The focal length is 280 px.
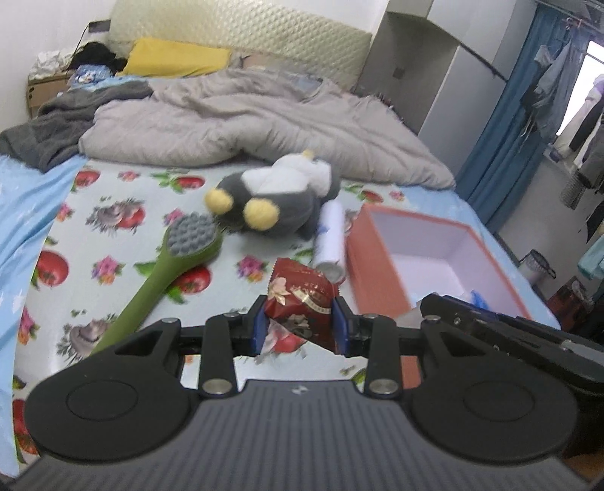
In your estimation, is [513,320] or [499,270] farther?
[499,270]

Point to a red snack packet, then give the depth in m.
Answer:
(302, 295), 0.146 m

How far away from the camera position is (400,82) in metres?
2.02

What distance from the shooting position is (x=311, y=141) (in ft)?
2.49

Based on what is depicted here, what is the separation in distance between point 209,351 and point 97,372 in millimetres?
35

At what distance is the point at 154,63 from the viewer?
1236mm

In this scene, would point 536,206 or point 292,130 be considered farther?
point 536,206

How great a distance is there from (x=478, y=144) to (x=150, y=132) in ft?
8.41

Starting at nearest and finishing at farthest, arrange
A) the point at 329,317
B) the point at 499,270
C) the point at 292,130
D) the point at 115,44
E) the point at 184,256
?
the point at 329,317 < the point at 184,256 < the point at 499,270 < the point at 292,130 < the point at 115,44

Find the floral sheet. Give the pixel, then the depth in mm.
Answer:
(113, 227), 445 mm

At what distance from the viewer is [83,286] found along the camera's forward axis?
341 millimetres

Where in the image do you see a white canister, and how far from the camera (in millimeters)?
(330, 238), 526 millimeters

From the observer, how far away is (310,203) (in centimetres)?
53.1

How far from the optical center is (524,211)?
189.2 centimetres

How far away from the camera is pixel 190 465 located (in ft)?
0.11

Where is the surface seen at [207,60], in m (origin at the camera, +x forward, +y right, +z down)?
(1.397, -0.565, -1.064)

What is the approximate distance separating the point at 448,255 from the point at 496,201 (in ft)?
6.35

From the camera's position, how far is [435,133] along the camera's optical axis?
6.421 feet

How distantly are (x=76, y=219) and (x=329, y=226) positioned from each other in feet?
1.66

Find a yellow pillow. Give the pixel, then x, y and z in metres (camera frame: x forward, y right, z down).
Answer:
(174, 57), at (1.298, -0.752, -1.060)

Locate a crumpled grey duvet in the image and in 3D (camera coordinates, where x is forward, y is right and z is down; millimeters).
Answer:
(245,117), at (700, -148, -318)

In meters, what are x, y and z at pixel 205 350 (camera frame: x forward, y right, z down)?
(0.076, -0.028, 0.034)

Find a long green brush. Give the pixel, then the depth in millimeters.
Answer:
[162,276], 388 millimeters
